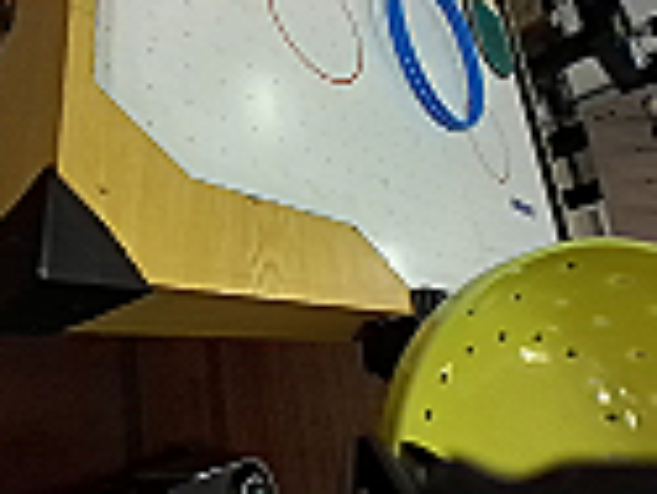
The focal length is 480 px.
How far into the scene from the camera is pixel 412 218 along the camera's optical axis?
45.9 centimetres

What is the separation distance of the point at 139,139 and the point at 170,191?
27 millimetres

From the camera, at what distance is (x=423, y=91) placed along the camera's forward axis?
0.500m

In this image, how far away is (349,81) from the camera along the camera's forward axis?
1.451 feet

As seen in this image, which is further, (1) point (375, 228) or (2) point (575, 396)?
(1) point (375, 228)

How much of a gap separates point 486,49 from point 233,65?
0.561 m

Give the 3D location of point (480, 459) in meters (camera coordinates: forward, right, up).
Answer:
(0.180, 0.056, -0.079)

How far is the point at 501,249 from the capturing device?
60.4 centimetres

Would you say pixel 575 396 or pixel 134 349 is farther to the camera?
pixel 134 349

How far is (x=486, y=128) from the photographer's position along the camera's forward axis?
688mm

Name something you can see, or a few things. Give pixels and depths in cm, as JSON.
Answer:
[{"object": "gaming table", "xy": [212, 228], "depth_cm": 22.0}, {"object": "yellow bowl", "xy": [575, 359], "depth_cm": 19.5}]

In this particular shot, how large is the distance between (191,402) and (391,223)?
842 millimetres

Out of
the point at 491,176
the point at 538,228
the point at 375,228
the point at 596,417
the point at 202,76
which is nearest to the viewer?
the point at 596,417

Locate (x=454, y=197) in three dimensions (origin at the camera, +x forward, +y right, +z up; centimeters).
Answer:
(54.2, 14.0, 5.6)

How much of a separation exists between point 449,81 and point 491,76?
0.183 metres

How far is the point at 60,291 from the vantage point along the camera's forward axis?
17.1 cm

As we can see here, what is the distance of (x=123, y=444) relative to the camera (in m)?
0.946

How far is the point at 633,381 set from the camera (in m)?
0.193
